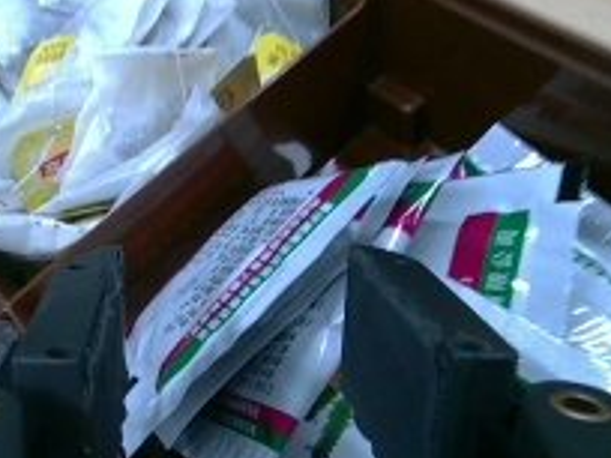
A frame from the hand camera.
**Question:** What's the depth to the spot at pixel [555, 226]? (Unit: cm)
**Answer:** 14.0cm

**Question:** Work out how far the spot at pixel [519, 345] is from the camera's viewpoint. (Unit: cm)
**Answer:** 12.6cm

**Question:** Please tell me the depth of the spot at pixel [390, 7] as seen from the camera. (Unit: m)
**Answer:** 0.176m

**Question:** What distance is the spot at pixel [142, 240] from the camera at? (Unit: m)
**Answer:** 0.164m

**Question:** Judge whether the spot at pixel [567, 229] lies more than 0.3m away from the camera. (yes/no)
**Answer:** no

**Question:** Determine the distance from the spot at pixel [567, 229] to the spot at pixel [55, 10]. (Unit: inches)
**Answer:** 6.6in

